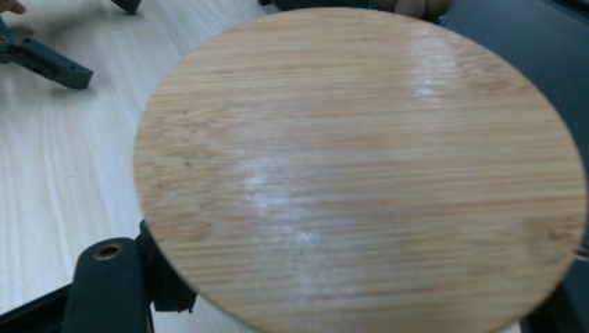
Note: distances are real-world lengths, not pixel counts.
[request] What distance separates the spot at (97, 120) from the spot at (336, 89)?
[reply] About 20.6 centimetres.
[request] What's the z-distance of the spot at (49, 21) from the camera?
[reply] About 28.2 centimetres.
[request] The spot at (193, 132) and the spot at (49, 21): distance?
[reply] About 32.7 centimetres.
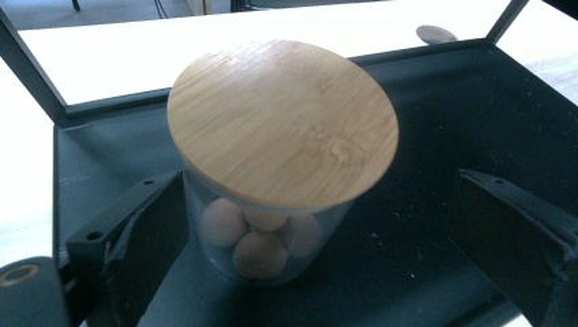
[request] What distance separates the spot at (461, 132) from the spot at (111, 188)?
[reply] About 24.3 centimetres.
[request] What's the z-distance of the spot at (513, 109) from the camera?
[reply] About 25.0 centimetres.
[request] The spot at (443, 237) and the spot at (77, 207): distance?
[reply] About 20.6 centimetres.
